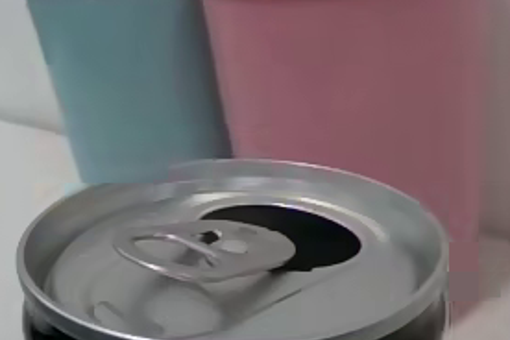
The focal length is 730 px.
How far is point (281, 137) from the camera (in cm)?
39.1
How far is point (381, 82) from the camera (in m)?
0.36
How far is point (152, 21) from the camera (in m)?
0.45
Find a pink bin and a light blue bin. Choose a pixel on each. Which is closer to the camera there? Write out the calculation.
Pink bin: pixel (388, 54), depth ~ 35.1 cm
Light blue bin: pixel (126, 48), depth ~ 45.4 cm
Comparison: 35.1 < 45.4
Answer: pink bin
